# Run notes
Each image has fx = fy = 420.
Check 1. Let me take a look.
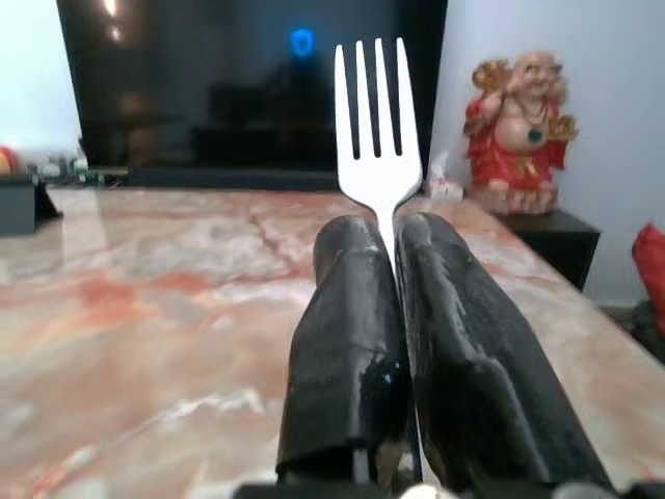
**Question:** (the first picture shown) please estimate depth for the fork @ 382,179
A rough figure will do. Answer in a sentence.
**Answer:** The distance from the camera to the fork @ 382,179 is 11 centimeters.

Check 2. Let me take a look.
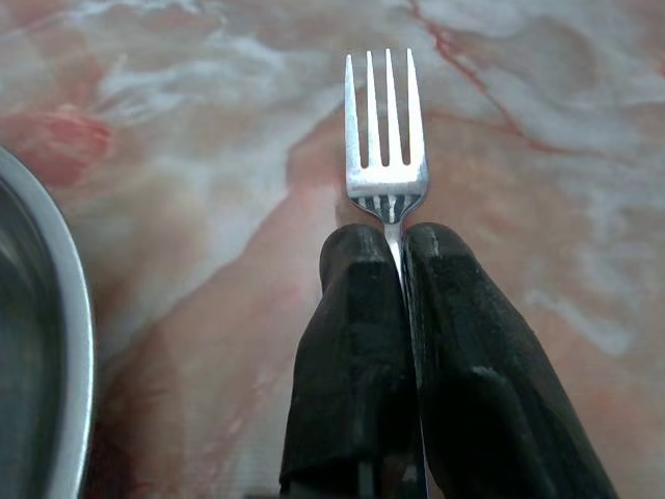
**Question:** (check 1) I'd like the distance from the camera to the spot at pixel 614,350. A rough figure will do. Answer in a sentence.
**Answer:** The range from the camera to the spot at pixel 614,350 is 35 centimeters.

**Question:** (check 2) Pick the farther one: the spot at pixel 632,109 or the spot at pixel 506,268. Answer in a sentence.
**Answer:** Of the spot at pixel 632,109 and the spot at pixel 506,268, the more remote from the camera is the spot at pixel 632,109.

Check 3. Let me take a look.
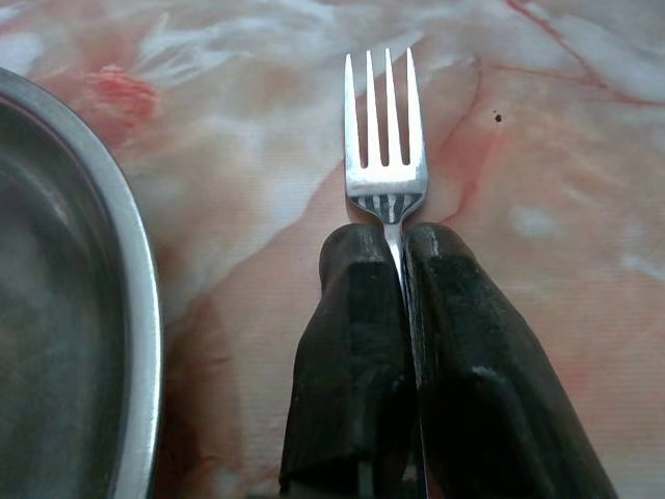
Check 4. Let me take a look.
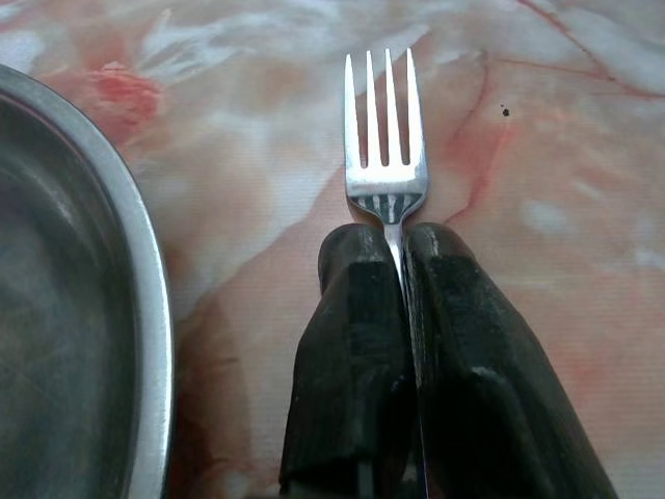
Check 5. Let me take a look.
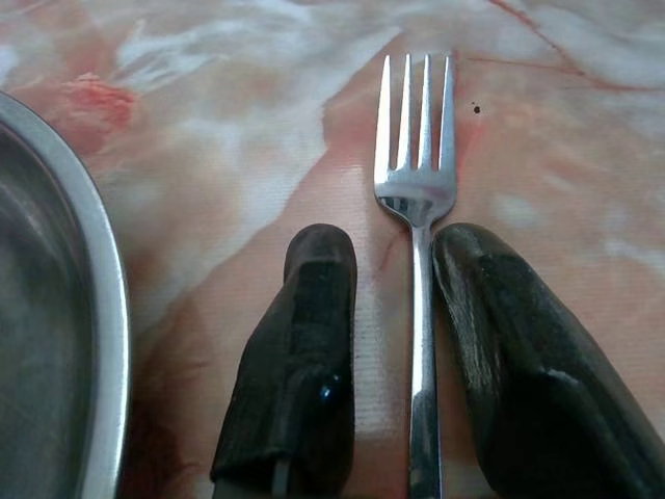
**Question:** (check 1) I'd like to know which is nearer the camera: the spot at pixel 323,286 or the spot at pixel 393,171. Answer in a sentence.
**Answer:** Looking at the spot at pixel 323,286 and the spot at pixel 393,171, what sits nearer the lens is the spot at pixel 323,286.

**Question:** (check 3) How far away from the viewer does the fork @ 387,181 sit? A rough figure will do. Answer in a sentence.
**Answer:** The range from the camera to the fork @ 387,181 is 11 centimeters.

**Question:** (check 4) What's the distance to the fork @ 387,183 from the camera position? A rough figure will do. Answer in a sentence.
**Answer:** From where the picture was taken, the fork @ 387,183 is about 11 centimeters away.

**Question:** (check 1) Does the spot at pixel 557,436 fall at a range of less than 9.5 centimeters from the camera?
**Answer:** yes

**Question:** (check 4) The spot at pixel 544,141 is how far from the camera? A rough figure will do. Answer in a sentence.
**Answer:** The spot at pixel 544,141 is at a depth of 13 centimeters.

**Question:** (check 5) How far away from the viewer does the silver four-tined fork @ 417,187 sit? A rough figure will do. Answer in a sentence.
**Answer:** The camera is separated from the silver four-tined fork @ 417,187 by 12 centimeters.

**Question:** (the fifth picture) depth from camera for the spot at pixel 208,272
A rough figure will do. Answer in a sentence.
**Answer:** The photo places the spot at pixel 208,272 at a depth of 11 centimeters.

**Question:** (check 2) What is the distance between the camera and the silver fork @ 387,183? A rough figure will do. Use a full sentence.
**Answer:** The distance between the camera and the silver fork @ 387,183 comes out to 13 centimeters.

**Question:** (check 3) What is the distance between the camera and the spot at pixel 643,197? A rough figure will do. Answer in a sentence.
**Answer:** The estimated depth of the spot at pixel 643,197 from the camera is 12 centimeters.

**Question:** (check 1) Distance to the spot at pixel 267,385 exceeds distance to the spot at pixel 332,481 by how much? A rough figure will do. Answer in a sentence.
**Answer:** The front-to-back separation from the spot at pixel 332,481 back to the spot at pixel 267,385 is 23 centimeters.

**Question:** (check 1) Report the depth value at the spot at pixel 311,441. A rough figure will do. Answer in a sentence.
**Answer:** From where the picture was taken, the spot at pixel 311,441 is about 7 centimeters away.

